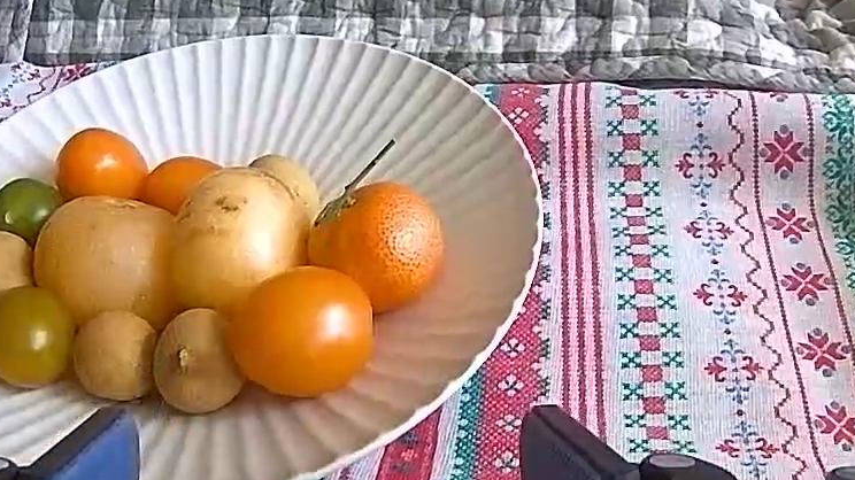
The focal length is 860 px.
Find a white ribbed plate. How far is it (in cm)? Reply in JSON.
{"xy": [307, 99], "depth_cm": 31.6}
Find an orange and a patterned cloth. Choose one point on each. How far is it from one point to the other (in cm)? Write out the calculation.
Orange: at (383, 233), depth ~ 22.5 cm
Patterned cloth: at (722, 301), depth ~ 24.6 cm
Offset in the image plane ~ 11.0 cm
Depth offset = 24.6 - 22.5 = 2.1 cm
Total distance = sqrt(offset in the image plane**2 + depth offset**2) = sqrt(11.0**2 + 2.1**2) = 11.2 cm
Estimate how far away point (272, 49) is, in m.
0.33
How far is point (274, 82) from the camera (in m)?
0.32
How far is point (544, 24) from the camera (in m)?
0.33
